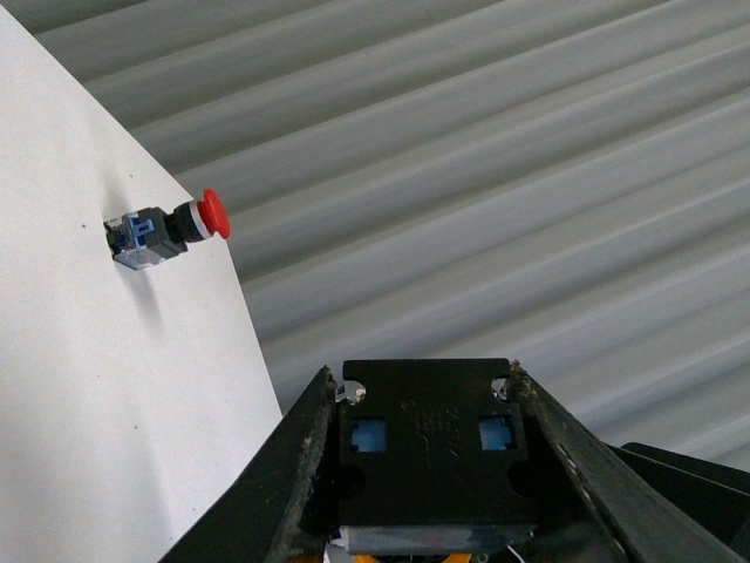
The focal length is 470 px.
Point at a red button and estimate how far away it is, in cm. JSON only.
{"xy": [212, 210], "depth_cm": 32.8}
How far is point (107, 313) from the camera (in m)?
0.29
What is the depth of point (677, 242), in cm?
100.5
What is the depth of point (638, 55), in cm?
105.3
